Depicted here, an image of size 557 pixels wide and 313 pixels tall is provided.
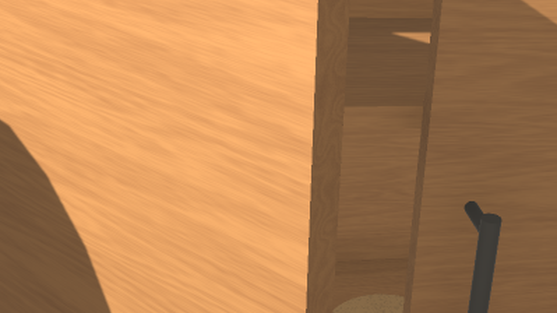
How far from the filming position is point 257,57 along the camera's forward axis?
0.23 m

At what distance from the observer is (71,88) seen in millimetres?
302

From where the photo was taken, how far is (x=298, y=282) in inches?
9.84

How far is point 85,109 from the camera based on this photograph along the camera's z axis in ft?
0.99

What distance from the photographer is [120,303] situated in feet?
1.07
